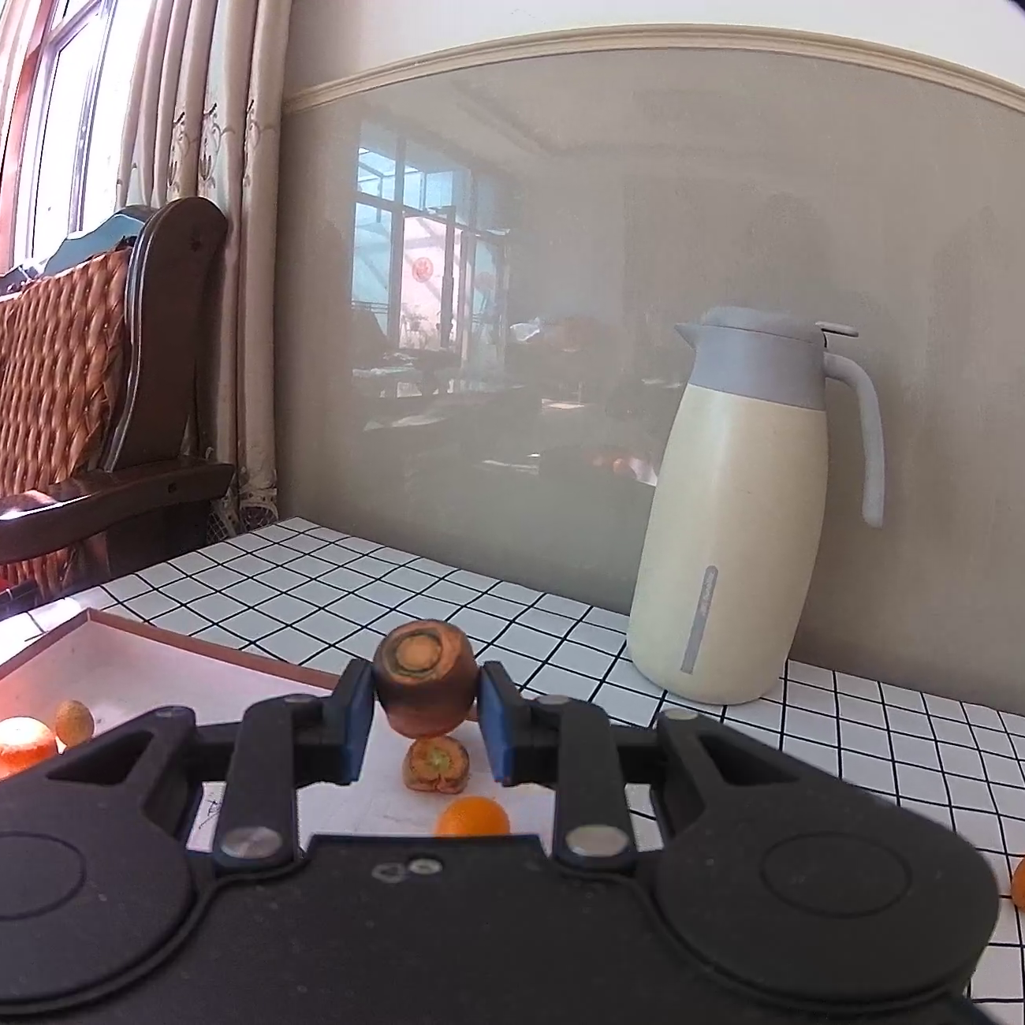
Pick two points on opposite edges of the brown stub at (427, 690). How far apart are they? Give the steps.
Physical size ≈ 2.9 cm
Opposite edges: (420, 620), (433, 736)
Size in the image = √((433 - 420)² + (736 - 620)²) = 117 px
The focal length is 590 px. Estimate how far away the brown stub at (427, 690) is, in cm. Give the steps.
Depth = focal length · physical size / size in the image = 590 · 2.9 / 117 = 14.6 cm
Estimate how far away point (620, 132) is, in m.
0.426
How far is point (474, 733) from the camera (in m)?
0.306
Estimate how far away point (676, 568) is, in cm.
37.3
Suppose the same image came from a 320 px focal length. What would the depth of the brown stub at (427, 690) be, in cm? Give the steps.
Depth = focal length · physical size / size in the image = 320 · 2.9 / 117 = 7.9 cm
